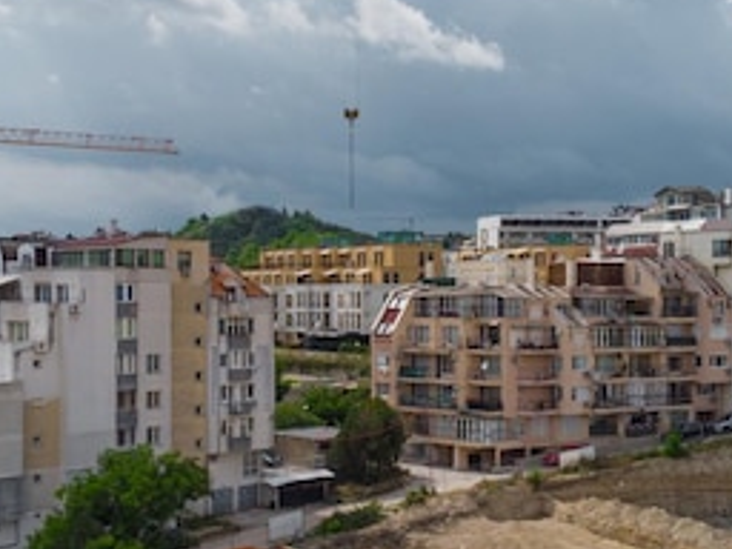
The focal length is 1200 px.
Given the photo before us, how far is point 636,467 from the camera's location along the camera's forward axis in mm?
72310

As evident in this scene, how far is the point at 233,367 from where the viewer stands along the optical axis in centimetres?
6340

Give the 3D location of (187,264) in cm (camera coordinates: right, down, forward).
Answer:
(-921, -46, 6160)

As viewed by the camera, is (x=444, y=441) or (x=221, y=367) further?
(x=444, y=441)

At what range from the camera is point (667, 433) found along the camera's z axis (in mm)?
79052

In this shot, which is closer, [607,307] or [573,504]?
[573,504]

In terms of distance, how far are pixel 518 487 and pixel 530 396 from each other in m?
9.78

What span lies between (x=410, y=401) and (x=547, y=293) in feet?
37.2

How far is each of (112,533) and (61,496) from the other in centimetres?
287

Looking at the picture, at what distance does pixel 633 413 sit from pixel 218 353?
30908mm

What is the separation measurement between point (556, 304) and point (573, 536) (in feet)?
71.1

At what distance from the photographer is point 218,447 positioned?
2461 inches

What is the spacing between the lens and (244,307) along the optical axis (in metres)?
64.7

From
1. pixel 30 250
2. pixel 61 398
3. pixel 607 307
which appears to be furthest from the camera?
pixel 607 307

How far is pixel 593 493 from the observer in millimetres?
68648

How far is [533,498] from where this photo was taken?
6482cm

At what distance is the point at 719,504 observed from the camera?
7310 centimetres

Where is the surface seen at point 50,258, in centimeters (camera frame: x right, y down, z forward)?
(-1714, -80, 6475)

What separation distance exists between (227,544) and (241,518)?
18.7 feet

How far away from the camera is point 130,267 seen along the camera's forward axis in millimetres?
59230

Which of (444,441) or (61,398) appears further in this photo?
(444,441)

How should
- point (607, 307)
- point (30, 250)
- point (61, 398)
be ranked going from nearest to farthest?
point (61, 398) < point (30, 250) < point (607, 307)

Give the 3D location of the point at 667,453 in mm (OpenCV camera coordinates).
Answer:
(18615, 11113, 74380)
